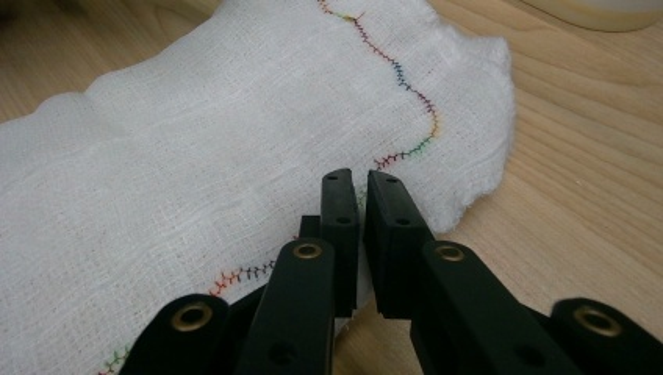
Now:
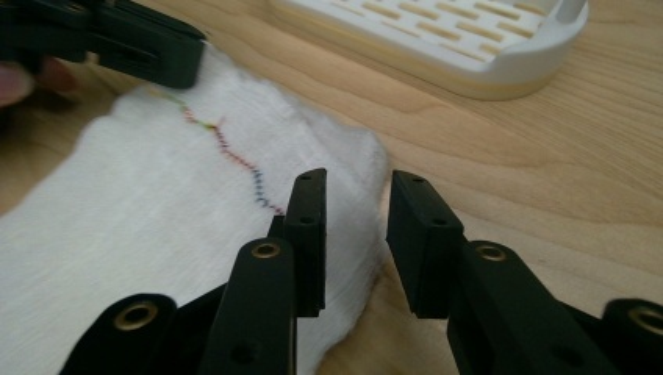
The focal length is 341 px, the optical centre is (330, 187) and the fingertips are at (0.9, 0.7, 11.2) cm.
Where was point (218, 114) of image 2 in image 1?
[357, 9]
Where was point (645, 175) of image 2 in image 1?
out of view
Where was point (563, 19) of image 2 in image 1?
out of view
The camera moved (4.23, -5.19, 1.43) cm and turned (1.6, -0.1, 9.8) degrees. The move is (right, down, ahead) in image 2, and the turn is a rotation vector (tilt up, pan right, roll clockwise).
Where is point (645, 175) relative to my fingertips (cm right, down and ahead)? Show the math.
Match in image 1: out of view, so can't triangulate
Estimated depth: about 12.4 cm
Right of the camera = (x - centre x) * depth / focal length = (645 - 330) * 12.4 / 341 = 11.5 cm
Down from the camera = (y - centre y) * depth / focal length = (175 - 187) * 12.4 / 341 = -0.4 cm
Offset = (right, down, depth) - fingertips = (11.5, -0.4, 12.4) - (0.9, 0.7, 11.2) = (10.6, -1.1, 1.2) cm
Would closing now pinch that exact spot? no
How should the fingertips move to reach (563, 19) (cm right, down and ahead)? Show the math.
Match in image 1: out of view, so can't triangulate
Estimated depth: about 13.0 cm
Right of the camera: about 9.0 cm
Down from the camera: about -6.5 cm
Offset = (right, down, depth) - fingertips = (9.0, -6.5, 13.0) - (0.9, 0.7, 11.2) = (8.1, -7.2, 1.8) cm
Would closing now pinch that exact spot? no
